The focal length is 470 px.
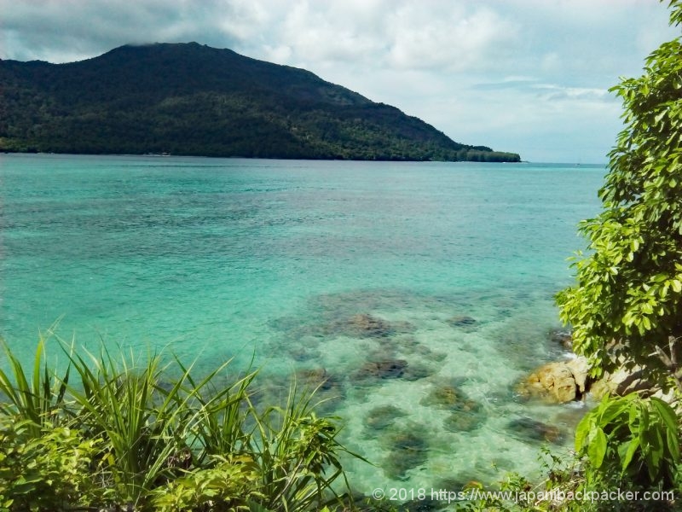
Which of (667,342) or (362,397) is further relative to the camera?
(362,397)

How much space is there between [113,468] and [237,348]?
10.3m

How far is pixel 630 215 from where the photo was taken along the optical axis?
222 inches

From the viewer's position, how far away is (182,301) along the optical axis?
59.8ft

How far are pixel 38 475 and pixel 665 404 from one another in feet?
14.8

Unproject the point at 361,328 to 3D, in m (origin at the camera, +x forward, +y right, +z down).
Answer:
(15.01, 0.66, 2.32)

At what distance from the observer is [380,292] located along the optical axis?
64.7 ft

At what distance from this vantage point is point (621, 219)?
18.7ft

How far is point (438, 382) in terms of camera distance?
11422mm

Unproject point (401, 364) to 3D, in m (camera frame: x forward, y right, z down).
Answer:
(12.35, 1.57, 2.84)

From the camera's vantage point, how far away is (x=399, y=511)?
701 cm

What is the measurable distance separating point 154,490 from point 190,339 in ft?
38.0

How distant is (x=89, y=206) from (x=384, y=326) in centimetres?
3835

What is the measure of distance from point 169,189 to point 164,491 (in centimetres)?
6613

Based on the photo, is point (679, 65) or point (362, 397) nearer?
point (679, 65)

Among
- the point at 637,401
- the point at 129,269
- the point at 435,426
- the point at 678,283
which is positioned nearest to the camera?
the point at 637,401

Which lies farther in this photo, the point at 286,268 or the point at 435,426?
the point at 286,268

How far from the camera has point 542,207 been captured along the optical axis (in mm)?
58469

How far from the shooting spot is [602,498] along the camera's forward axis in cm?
429

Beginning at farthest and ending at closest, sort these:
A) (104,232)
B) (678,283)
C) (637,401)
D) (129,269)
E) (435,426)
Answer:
(104,232) > (129,269) > (435,426) > (678,283) > (637,401)

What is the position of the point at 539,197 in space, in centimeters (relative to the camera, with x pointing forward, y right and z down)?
(7419, 3112, -917)

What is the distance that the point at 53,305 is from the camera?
17312 mm

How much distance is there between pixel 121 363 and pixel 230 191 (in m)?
54.8
